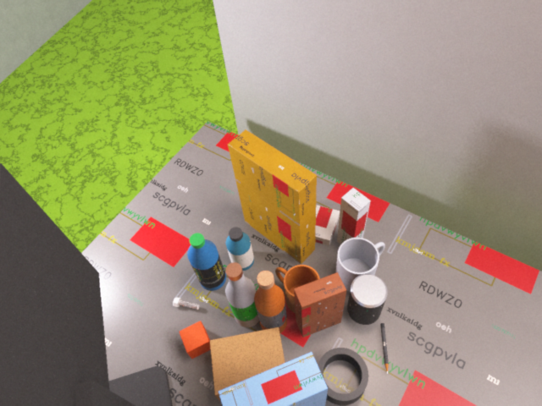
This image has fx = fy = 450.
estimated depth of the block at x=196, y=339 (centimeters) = 94
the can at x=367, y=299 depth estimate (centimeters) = 90
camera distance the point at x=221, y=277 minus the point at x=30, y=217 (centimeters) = 33
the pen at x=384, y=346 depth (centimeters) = 95
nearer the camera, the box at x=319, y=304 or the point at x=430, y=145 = box at x=319, y=304
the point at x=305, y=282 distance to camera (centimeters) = 104
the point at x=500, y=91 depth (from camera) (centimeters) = 91
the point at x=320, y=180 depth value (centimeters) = 121
